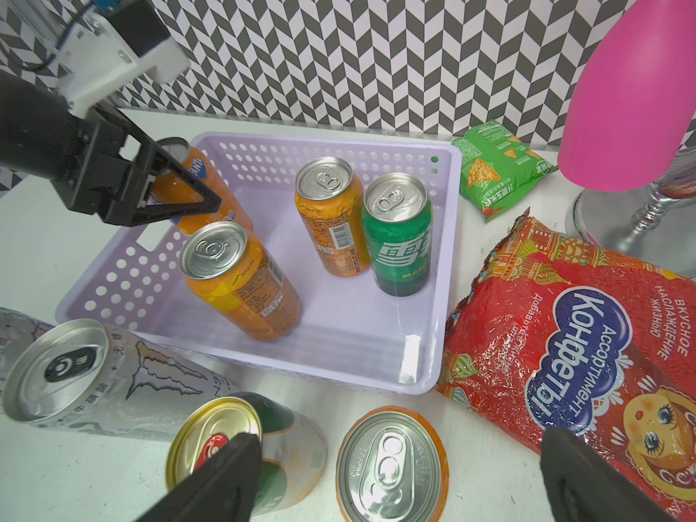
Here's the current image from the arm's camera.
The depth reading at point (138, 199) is 0.272 m.
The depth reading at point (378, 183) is 0.257 m.
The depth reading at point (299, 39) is 0.444 m.
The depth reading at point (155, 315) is 0.369 m.
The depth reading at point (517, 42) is 0.343 m.
